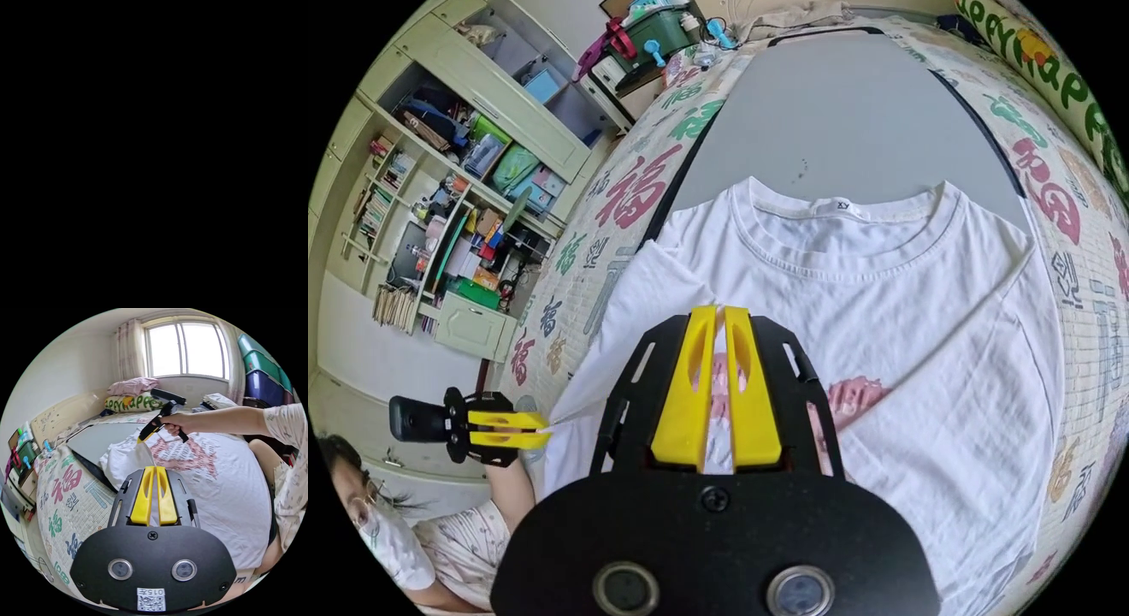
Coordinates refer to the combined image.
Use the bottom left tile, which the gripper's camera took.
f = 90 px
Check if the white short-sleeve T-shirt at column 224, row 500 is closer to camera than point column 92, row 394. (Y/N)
Y
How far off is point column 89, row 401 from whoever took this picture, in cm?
151.3 cm
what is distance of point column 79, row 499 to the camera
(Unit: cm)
30.9 cm
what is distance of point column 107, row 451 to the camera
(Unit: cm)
53.0 cm
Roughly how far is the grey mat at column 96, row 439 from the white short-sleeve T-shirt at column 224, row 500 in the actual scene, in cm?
98.9 cm
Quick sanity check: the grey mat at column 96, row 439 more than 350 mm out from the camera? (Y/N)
Y
